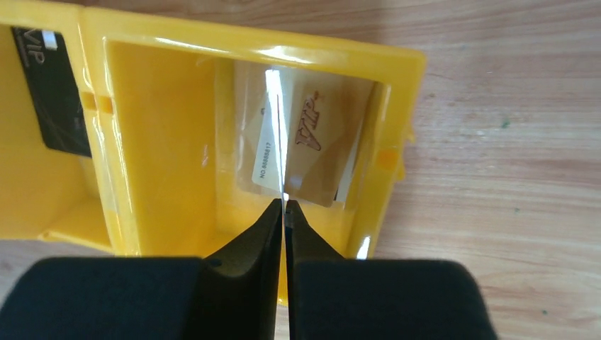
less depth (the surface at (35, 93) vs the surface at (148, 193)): the surface at (148, 193)
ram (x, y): not found
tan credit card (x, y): (319, 141)
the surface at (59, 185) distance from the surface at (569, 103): 32.8 centimetres
